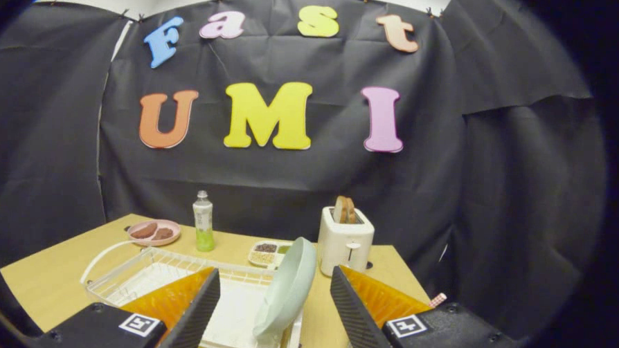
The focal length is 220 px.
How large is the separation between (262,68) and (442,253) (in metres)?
1.26

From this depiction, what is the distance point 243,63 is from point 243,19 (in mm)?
320

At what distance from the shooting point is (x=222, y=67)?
795 mm

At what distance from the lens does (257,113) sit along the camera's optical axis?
32.63 inches

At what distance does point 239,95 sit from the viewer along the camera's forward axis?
815mm

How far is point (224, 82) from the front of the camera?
0.81 metres

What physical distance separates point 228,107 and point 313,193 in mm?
520

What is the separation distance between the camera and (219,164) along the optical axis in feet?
2.74

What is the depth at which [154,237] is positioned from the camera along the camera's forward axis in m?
0.58

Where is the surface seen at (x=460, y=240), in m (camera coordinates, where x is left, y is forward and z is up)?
(-0.676, 0.762, -0.313)

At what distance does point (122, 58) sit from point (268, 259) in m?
1.38

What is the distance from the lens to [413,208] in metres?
0.88

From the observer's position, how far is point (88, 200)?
68.9 centimetres

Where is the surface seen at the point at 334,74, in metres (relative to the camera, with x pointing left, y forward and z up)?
(-0.113, 0.832, 0.470)

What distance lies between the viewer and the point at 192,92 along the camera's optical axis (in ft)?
2.61

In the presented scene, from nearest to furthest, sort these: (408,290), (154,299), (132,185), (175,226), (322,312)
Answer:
(154,299)
(322,312)
(408,290)
(175,226)
(132,185)

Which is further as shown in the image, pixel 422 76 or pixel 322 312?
pixel 422 76

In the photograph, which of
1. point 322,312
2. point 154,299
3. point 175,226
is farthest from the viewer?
point 175,226

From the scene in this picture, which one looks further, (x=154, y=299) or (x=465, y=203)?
(x=465, y=203)

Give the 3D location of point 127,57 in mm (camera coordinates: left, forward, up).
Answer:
(950, 730, 774)

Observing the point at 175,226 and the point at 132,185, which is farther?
the point at 132,185

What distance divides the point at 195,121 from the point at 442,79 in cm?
114.4

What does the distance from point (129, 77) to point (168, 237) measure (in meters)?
0.96
